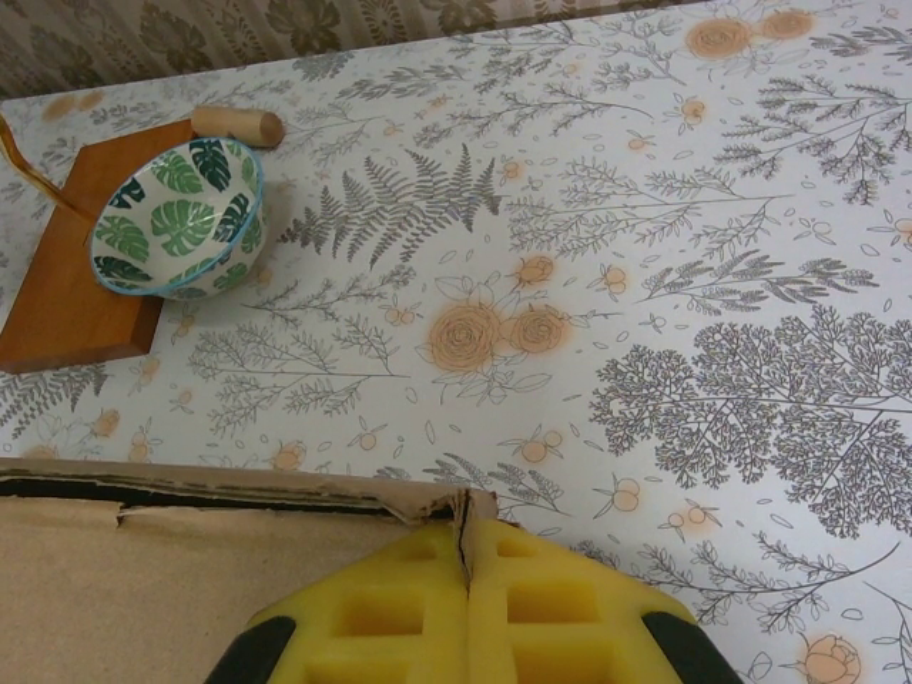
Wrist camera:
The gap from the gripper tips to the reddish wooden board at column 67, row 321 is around forty centimetres.
